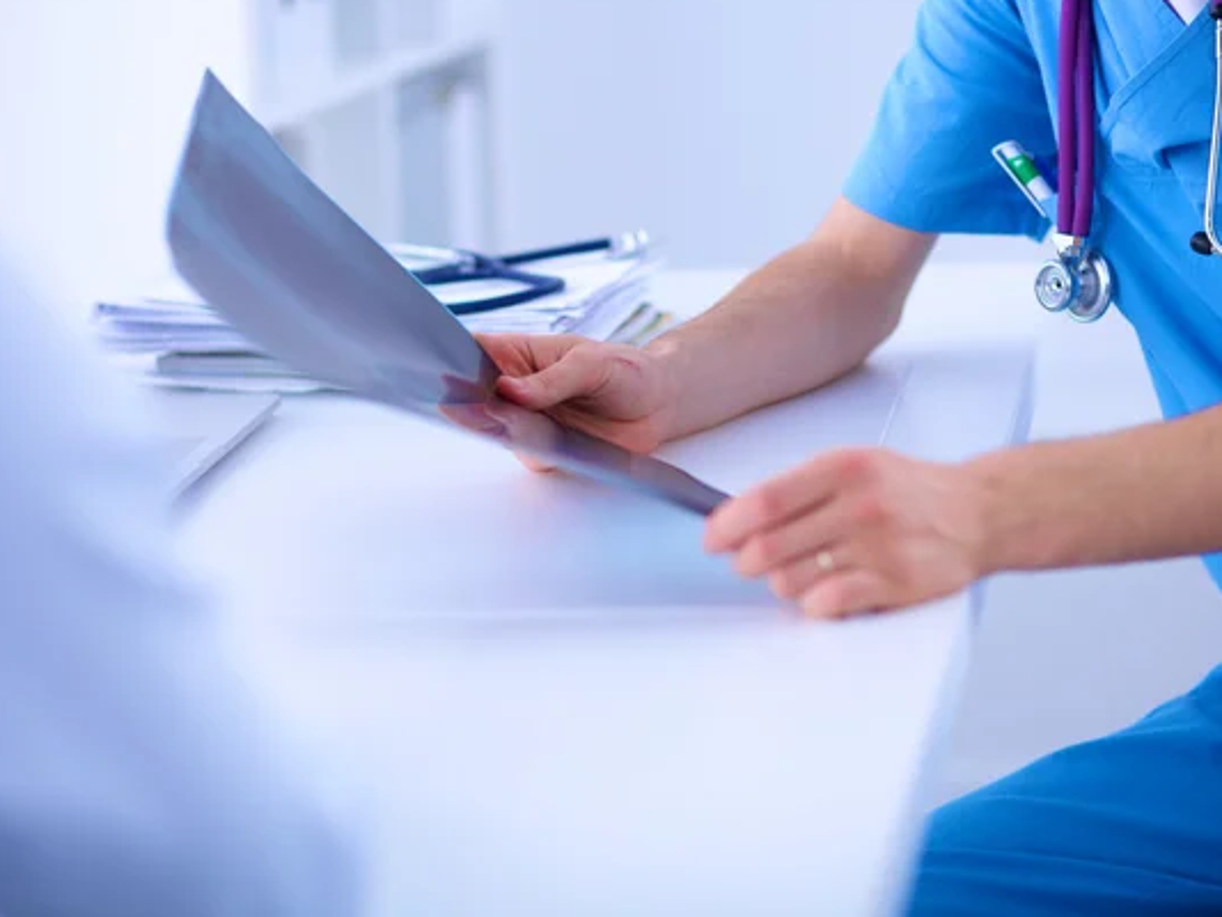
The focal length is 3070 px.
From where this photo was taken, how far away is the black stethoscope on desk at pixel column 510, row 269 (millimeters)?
Approximately 2820 millimeters.
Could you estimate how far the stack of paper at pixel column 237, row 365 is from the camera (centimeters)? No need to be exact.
Approximately 263 centimeters.
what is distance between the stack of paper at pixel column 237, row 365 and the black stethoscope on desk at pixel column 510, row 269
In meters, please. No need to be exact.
Approximately 0.31 meters.
